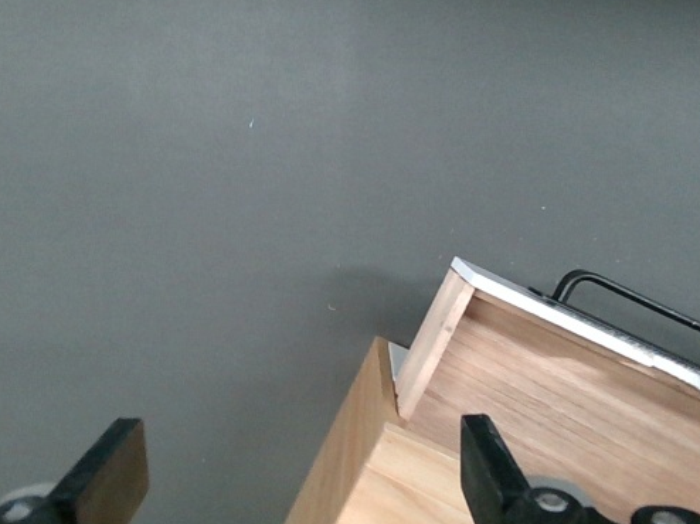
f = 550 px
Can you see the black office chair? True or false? false
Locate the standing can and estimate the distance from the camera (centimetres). I can't find the standing can in this picture.
Give the pixel coordinates of the drawer. [591, 411]
